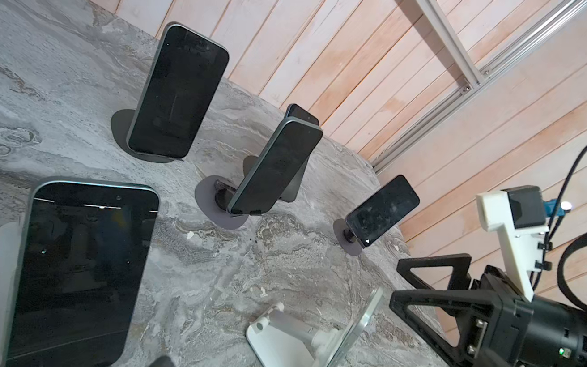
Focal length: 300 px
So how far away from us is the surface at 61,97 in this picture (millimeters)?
Roughly 387 millimeters
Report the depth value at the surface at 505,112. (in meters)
Roughly 0.762 meters
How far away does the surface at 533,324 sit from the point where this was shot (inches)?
Roughly 8.7 inches
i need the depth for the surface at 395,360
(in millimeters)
Roughly 503 millimeters
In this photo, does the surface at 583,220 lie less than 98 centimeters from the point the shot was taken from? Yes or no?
Yes
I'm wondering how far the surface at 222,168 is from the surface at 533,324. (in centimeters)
Roughly 43.2 centimeters
